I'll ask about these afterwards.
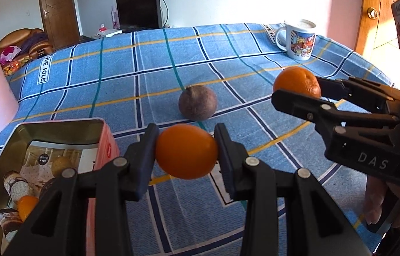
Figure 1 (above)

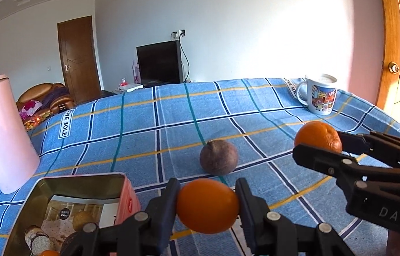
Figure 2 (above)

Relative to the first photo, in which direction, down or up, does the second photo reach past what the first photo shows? up
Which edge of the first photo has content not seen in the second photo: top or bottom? bottom
